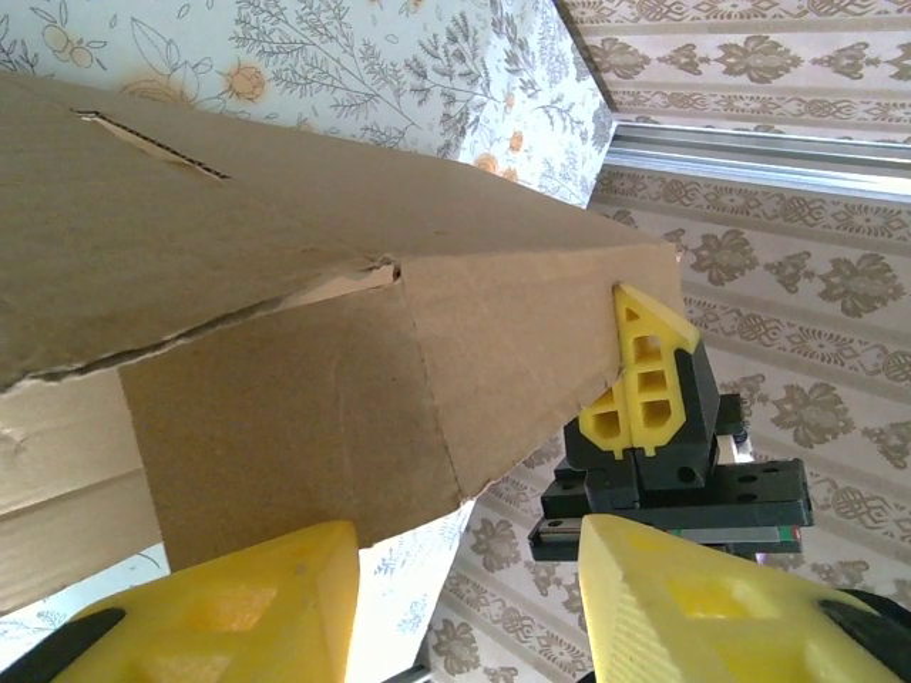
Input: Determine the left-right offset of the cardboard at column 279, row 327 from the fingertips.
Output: Left: 3.2 cm
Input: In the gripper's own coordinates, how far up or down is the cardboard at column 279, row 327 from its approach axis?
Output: Up: 3.4 cm
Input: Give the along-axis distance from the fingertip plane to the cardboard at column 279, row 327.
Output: 1.5 cm
